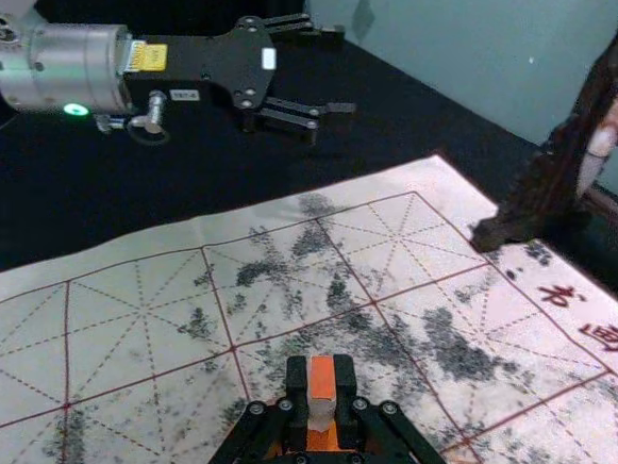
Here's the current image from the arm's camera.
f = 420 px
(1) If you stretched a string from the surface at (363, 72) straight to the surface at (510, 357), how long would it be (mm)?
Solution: 471mm
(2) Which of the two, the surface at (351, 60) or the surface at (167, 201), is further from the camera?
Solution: the surface at (351, 60)
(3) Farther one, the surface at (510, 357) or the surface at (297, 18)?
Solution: the surface at (297, 18)
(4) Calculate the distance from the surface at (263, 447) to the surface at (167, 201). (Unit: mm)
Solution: 287mm
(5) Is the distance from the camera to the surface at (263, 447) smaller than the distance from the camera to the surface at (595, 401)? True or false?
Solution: true
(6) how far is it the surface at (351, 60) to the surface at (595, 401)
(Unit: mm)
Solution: 558mm
